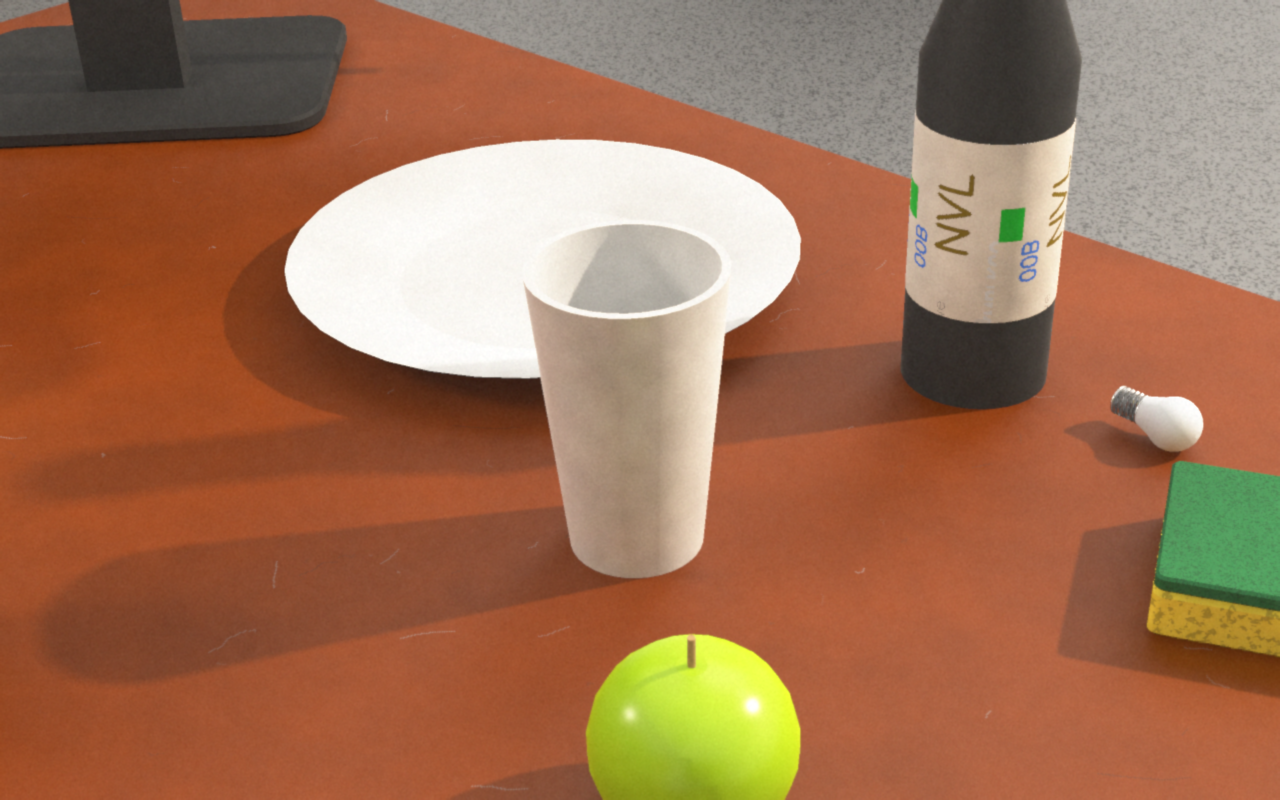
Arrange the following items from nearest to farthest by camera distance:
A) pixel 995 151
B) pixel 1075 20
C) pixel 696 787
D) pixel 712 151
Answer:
1. pixel 696 787
2. pixel 995 151
3. pixel 712 151
4. pixel 1075 20

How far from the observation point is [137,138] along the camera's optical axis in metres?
0.945

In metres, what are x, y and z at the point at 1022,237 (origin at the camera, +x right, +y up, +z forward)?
(0.145, 0.062, 0.657)

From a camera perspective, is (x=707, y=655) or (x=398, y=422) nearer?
(x=707, y=655)

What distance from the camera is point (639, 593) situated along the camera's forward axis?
603mm

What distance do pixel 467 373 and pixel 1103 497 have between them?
0.251 metres

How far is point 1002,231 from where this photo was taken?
2.145ft

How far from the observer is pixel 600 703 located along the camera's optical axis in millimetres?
491

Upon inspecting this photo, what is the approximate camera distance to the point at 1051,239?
2.184 ft

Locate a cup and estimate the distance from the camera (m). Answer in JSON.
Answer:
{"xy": [631, 385], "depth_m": 0.559}

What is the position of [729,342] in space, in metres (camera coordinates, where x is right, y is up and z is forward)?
(0.039, 0.025, 0.747)

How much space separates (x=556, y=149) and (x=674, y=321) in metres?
0.352

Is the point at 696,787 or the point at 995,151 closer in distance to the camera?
the point at 696,787

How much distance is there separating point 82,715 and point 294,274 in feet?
0.871

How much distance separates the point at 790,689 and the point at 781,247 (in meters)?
0.276

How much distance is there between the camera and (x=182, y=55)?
98.7cm

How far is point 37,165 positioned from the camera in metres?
0.927

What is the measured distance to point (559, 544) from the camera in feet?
2.063
